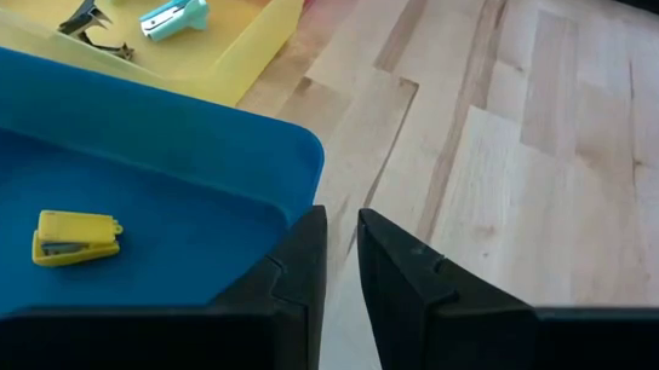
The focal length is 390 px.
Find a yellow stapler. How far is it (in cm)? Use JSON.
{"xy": [78, 236], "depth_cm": 19.2}
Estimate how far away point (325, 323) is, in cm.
19.8
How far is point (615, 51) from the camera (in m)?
0.37
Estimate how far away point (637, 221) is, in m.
0.26
